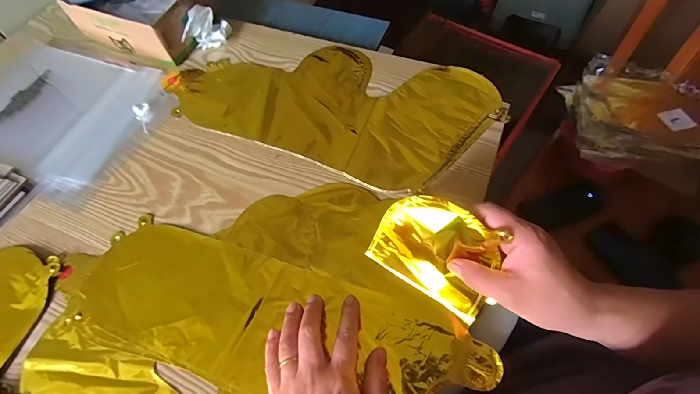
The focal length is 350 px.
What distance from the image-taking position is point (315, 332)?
0.305 meters

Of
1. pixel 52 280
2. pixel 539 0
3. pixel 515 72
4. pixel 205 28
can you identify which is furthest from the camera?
pixel 539 0

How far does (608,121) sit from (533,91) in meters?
0.226

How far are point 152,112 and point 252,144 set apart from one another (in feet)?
0.543

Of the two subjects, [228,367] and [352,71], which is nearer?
[228,367]

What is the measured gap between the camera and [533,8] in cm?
164.0

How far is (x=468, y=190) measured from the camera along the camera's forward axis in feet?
1.312

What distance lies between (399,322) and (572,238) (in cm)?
57.4

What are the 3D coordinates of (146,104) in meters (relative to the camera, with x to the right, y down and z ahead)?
(-0.284, -0.129, 0.489)

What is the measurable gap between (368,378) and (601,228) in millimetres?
678

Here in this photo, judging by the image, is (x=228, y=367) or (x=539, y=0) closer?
(x=228, y=367)

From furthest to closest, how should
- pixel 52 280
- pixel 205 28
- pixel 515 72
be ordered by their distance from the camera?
pixel 515 72 > pixel 205 28 > pixel 52 280

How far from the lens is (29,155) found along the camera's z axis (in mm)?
466

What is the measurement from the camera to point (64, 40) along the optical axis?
599 millimetres

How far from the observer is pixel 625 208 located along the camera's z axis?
0.715 meters

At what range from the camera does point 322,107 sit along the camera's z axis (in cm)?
46.9

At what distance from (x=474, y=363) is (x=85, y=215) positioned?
460 mm

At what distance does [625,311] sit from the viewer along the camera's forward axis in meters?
0.269

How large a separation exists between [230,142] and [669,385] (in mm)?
462

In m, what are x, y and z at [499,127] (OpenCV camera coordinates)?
(0.186, -0.086, 0.437)

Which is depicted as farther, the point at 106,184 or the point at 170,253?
the point at 106,184

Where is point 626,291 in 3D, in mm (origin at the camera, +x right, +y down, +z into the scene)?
(223, 76, 284)

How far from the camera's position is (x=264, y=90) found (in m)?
0.497
